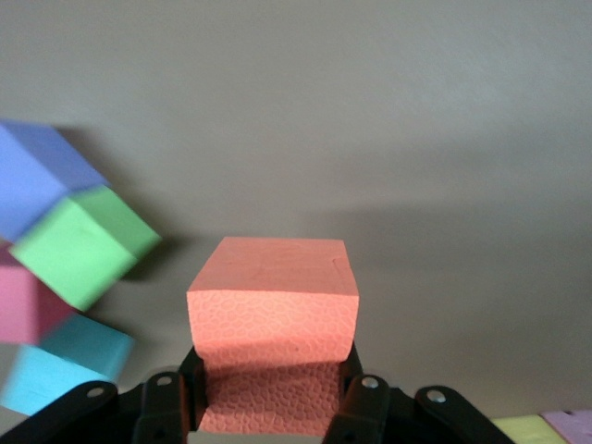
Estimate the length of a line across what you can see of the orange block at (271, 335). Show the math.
True span ≈ 5.7 cm
Edges: (191, 333), (352, 338)
Span in pixels = √((352 - 191)² + (338 - 333)²) = 161 px
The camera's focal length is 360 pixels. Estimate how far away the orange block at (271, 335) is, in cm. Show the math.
Depth = focal length · true span / span in pixels = 360 · 5.7 / 161 = 12.7 cm
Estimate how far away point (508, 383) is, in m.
0.369
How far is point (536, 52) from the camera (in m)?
0.299
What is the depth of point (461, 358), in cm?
35.9
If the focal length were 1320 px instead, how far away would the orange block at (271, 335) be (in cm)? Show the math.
Depth = focal length · true span / span in pixels = 1320 · 5.7 / 161 = 46.7 cm
